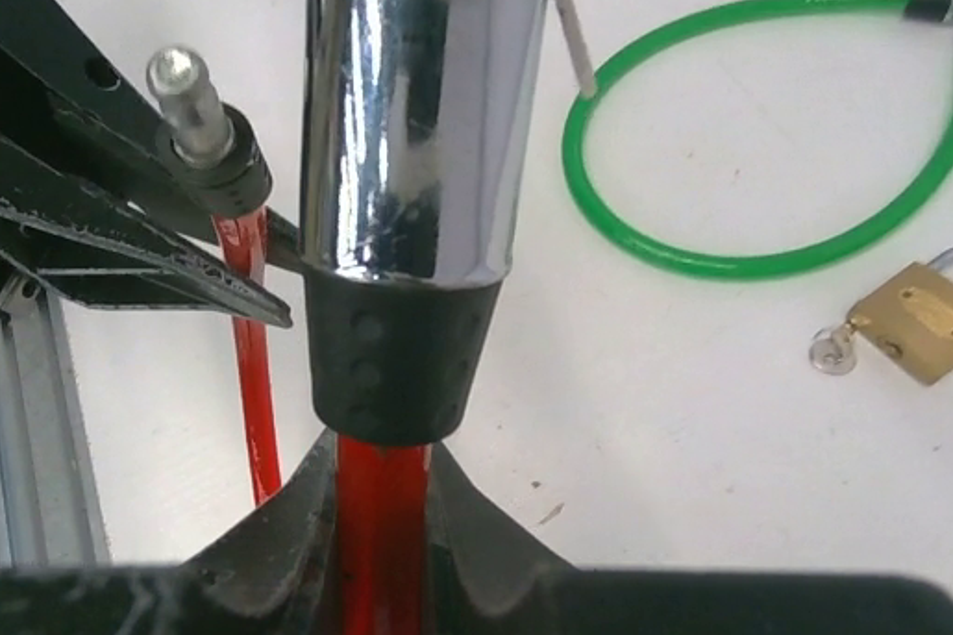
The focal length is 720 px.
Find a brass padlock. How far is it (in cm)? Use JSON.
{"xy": [918, 317], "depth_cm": 33.0}
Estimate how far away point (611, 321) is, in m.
0.39
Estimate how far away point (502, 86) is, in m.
0.07
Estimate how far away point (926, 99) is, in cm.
38.8
